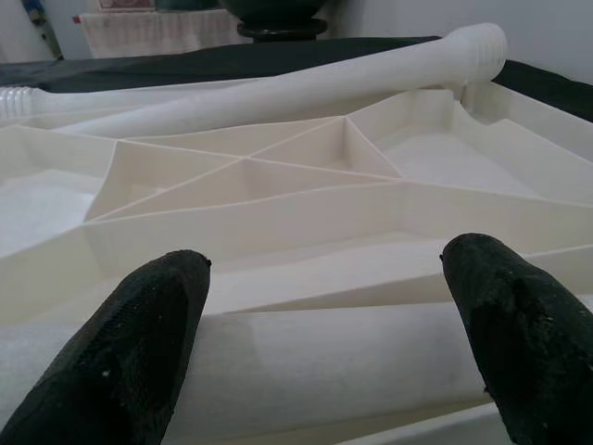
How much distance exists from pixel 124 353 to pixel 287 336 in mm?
50

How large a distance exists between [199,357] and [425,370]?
0.193ft

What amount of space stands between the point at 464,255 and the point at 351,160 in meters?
0.190

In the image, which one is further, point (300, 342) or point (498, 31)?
point (498, 31)

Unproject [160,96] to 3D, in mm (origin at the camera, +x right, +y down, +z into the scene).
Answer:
(-111, -100, 302)

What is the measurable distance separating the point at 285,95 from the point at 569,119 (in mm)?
199

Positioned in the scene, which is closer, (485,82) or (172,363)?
(172,363)

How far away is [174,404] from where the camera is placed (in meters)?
0.077

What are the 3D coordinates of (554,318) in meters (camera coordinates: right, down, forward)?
(0.042, 0.016, 0.063)

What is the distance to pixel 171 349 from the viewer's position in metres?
0.075

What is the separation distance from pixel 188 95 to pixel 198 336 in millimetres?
247

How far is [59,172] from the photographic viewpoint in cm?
28.6

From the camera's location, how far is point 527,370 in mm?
66

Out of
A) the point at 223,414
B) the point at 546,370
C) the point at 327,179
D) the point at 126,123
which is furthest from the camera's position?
the point at 126,123

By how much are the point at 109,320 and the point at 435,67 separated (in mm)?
324

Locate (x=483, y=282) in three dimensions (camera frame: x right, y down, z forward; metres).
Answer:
(0.039, 0.013, 0.080)

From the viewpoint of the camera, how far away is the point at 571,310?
0.064m

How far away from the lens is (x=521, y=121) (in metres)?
0.285

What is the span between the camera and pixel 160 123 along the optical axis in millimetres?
285

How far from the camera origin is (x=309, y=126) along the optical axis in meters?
0.278

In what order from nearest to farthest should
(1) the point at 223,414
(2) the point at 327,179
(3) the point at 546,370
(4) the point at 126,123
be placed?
(3) the point at 546,370 → (1) the point at 223,414 → (2) the point at 327,179 → (4) the point at 126,123

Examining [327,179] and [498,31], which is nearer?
[327,179]

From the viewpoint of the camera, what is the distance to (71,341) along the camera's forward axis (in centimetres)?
6.3
